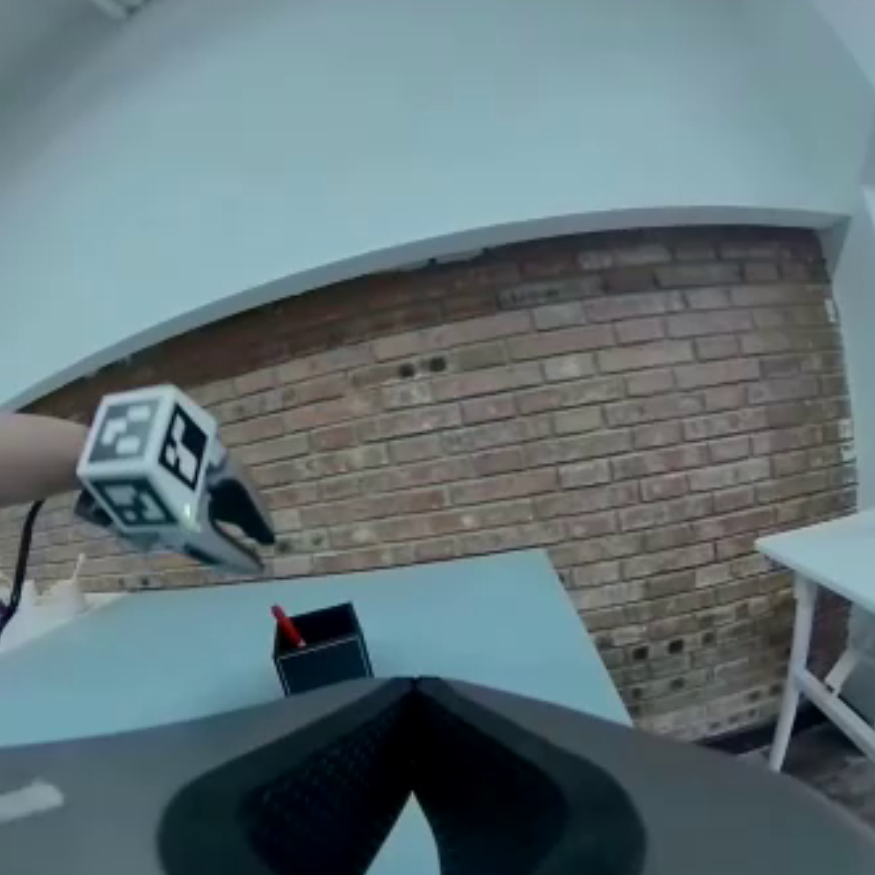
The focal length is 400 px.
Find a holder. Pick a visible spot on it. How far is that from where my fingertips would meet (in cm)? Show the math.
Where the fingertips would meet: at (390, 675), depth ≈ 10.7 cm
Holder: at (328, 654), depth ≈ 33.7 cm
Ahead = object depth - fingertip depth = 33.7 - 10.7 = 23.0 cm
Right of the fingertips ≈ -7.1 cm
Down from the fingertips ≈ 9.6 cm
Total distance = sqrt(ahead^2 + right^2 + down^2) = sqrt(23.0^2 + (-7.1)^2 + 9.6^2) = 25.9 cm
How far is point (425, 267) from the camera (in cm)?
78.7
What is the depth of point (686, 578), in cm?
78.8
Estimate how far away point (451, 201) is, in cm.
64.2
